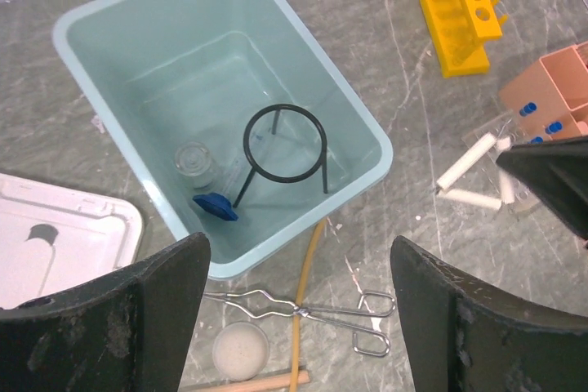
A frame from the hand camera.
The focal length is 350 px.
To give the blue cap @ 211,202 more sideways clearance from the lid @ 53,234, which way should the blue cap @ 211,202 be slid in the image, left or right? right
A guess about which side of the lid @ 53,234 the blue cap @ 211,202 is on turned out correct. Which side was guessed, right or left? right
